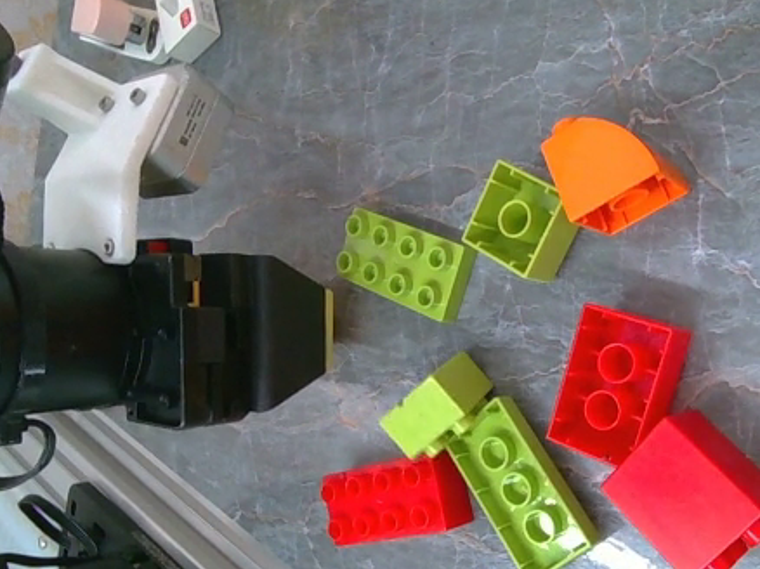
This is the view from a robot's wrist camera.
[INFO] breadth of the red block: 4.4 cm.
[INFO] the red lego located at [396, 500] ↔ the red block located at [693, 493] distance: 12.6 cm.
